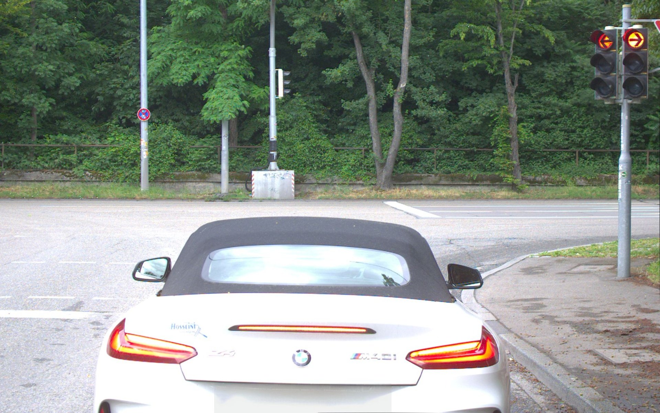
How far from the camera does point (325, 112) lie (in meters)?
42.3

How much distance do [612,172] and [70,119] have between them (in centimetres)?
1993

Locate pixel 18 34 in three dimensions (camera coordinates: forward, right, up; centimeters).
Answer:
(4629, -1215, 655)

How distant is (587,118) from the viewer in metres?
41.2

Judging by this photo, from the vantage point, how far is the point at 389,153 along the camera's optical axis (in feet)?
132

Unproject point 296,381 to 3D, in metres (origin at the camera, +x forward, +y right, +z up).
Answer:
(4.58, -0.12, -0.69)

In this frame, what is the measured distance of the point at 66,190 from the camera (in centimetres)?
3958

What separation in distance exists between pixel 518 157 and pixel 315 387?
3716 cm

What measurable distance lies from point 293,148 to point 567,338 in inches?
1211

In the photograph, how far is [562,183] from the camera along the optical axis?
40826mm

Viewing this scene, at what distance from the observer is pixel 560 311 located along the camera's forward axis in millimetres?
12649

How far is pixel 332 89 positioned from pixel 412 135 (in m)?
4.49

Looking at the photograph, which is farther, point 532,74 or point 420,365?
point 532,74

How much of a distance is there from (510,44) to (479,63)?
48.7 inches

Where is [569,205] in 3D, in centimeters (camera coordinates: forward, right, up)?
(3586, 736, -10)

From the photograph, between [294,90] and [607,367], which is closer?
[607,367]

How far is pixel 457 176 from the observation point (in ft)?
134

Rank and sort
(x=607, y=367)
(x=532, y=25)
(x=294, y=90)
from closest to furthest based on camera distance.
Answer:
(x=607, y=367) < (x=294, y=90) < (x=532, y=25)

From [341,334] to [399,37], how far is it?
120 feet

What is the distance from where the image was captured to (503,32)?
1532 inches

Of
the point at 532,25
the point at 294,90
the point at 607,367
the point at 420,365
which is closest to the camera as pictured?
the point at 420,365

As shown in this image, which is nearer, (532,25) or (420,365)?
(420,365)

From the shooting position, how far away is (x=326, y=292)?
206 inches
